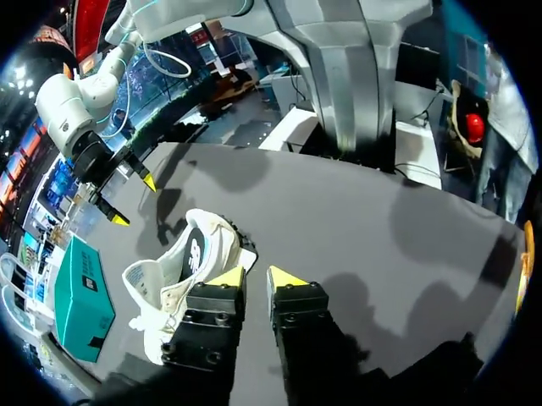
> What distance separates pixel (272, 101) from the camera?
2.388m.
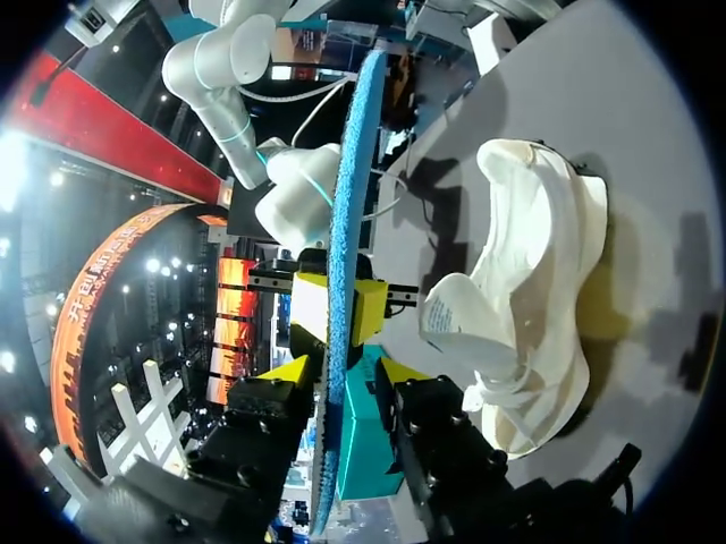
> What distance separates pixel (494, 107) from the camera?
0.257m.
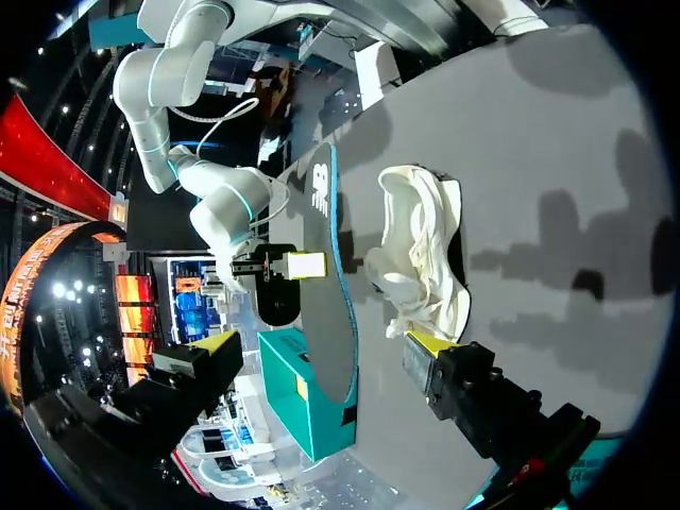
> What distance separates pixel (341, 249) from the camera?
0.551m.
